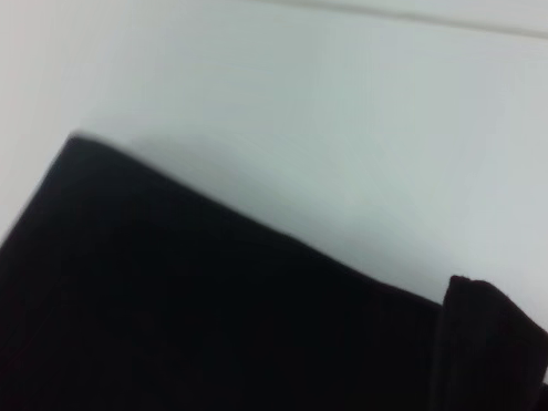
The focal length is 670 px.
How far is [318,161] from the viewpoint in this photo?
0.317 m

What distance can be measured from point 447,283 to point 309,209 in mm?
70

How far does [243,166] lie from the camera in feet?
1.071

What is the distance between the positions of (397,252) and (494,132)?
70mm

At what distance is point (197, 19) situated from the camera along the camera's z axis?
37.7 centimetres

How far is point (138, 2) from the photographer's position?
394mm

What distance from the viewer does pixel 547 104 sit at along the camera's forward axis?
29.7 centimetres

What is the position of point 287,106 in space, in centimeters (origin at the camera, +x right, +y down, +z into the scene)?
(0.7, -5.0, 33.6)

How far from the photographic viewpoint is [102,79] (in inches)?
14.78

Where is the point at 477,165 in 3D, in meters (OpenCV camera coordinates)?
(0.089, -0.017, 0.293)

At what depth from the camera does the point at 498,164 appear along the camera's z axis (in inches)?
11.44

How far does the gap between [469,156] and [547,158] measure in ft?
0.103

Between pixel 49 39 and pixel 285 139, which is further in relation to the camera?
pixel 49 39

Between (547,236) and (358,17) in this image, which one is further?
(358,17)

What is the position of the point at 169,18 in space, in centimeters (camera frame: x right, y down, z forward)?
(-5.9, -10.7, 38.3)

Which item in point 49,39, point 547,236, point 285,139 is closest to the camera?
point 547,236

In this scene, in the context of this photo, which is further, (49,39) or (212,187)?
(49,39)

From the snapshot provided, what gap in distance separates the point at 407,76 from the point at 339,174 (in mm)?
61

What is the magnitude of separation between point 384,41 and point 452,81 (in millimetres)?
43

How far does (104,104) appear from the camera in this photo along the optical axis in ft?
1.205

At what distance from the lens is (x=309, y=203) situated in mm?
308

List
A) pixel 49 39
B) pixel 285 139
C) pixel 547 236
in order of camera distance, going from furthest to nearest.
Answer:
pixel 49 39 → pixel 285 139 → pixel 547 236

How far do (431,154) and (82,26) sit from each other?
224 mm
